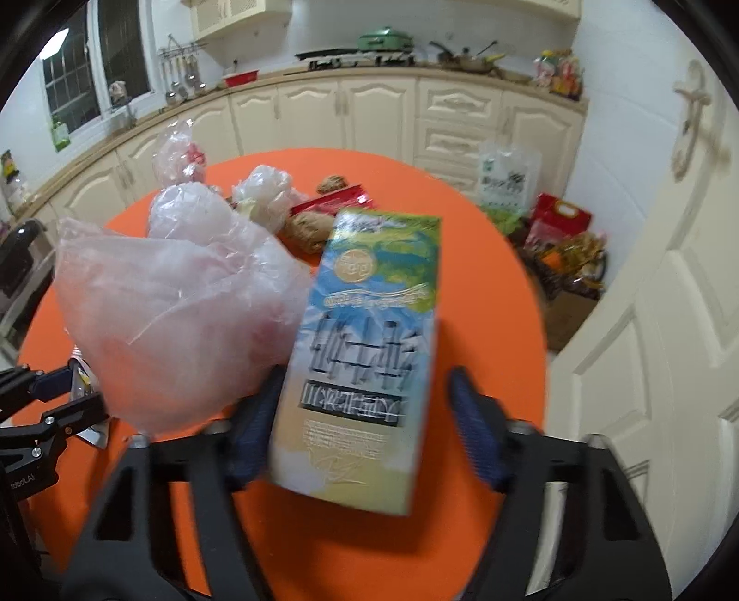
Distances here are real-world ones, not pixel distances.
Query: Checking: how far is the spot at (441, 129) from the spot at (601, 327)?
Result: The distance is about 1.171 m.
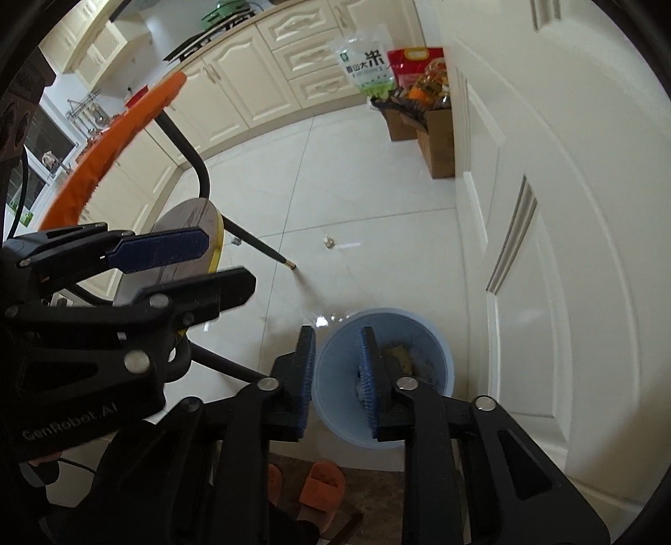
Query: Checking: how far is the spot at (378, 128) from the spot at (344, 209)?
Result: The distance is about 0.565 m.
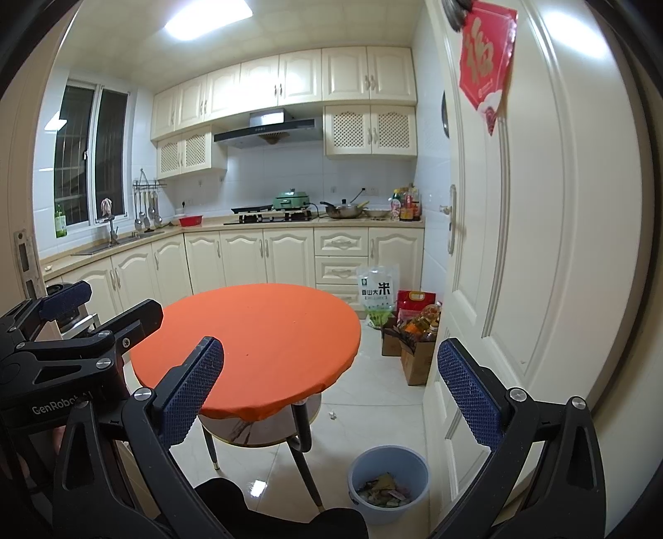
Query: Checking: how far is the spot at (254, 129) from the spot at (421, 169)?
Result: The distance is about 1.402 m.
